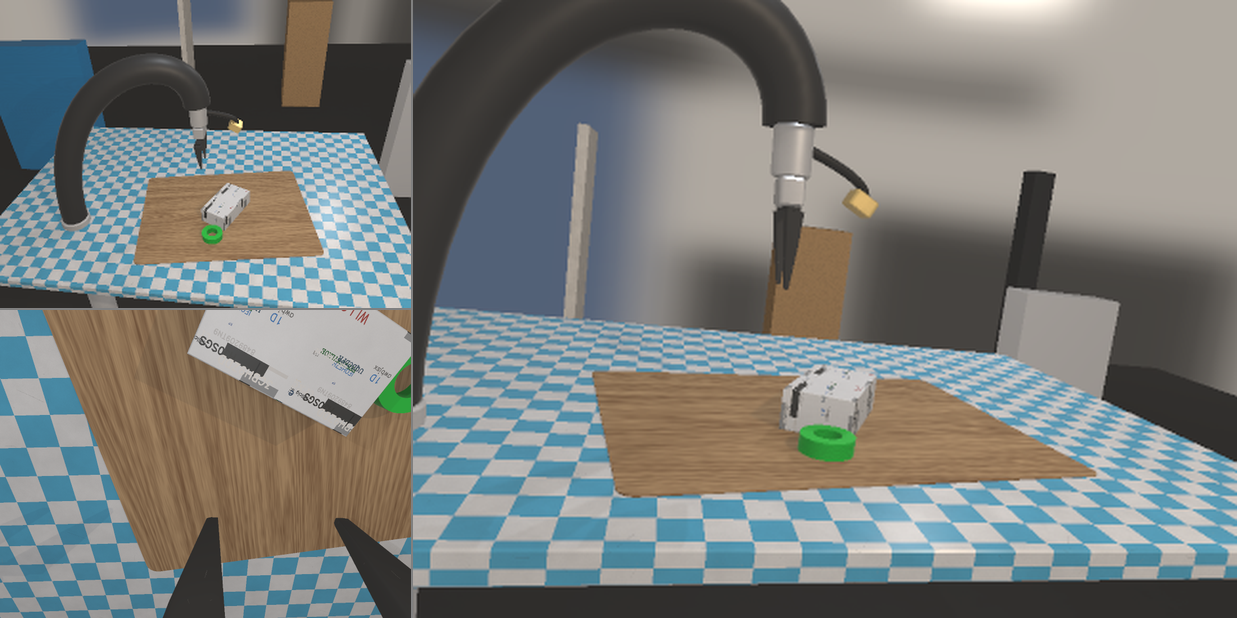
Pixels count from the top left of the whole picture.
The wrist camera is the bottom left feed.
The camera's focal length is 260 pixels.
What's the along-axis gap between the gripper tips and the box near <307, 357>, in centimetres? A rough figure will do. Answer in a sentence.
Along the tool axis, the box near <307, 357> sits beyond the tool tip by 11 cm.
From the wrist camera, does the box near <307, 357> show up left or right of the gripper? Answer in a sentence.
With the gripper as reference, the box near <307, 357> sits to the right.
